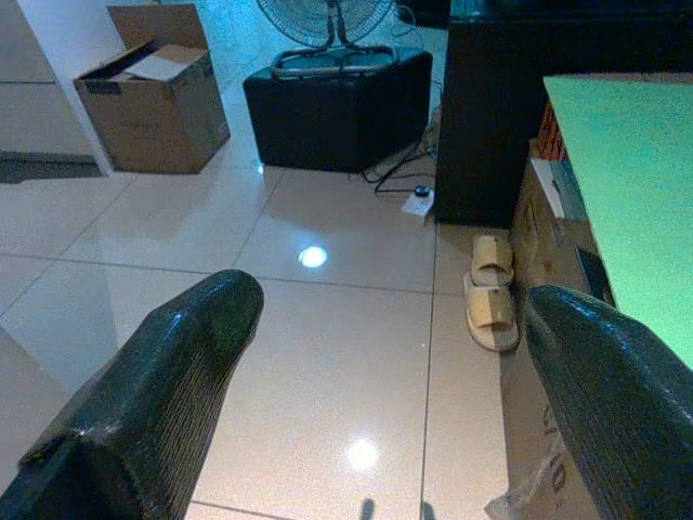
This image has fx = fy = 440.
### Work out how far the surface at column 461, row 165 is from the camera's viewpoint. Measure in inches.
40.0 inches

### Estimate the distance that separates the surface at column 331, row 25 and the surface at column 418, row 326. Measure in inches.
34.1 inches

### Nearer to camera: the surface at column 289, row 443, or the surface at column 331, row 25?
the surface at column 289, row 443

### Camera distance of the surface at column 413, row 57 (inches)?
49.7 inches

### Is the surface at column 418, row 326 further away from the camera than the surface at column 319, row 484?
yes

### Say the depth of the surface at column 504, row 291. Measure in inches.
37.0 inches

